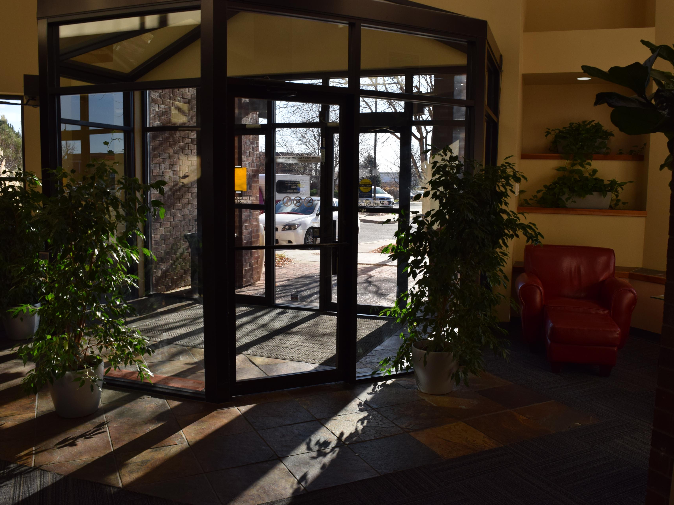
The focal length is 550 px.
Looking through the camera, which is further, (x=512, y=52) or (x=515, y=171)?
(x=512, y=52)

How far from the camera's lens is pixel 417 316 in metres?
4.01

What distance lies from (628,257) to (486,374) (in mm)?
2631

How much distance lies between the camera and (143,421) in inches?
134

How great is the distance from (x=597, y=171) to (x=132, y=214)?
16.1ft

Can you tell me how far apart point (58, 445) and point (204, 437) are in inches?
31.4

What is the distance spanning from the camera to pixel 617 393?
13.2 ft

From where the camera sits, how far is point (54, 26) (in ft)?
13.0

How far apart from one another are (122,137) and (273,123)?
1046 millimetres

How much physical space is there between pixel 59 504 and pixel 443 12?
397 cm

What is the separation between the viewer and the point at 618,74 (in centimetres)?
145

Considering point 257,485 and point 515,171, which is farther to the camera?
point 515,171

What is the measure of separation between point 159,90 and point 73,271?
1.33m

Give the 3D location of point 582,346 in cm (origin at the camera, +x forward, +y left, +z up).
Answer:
(431, -195, -75)

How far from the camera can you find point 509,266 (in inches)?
225

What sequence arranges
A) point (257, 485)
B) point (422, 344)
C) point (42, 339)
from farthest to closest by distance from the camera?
point (422, 344) → point (42, 339) → point (257, 485)

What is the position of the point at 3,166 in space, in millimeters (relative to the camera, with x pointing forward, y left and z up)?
(6325, 3820, 982)

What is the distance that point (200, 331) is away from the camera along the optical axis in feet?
12.2

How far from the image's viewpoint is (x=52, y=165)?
404 centimetres

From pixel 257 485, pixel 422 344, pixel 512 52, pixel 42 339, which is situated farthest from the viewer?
pixel 512 52

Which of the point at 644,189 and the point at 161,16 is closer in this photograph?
the point at 161,16

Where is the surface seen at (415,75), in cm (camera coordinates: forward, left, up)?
(409, -59, 133)

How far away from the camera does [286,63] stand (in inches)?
145
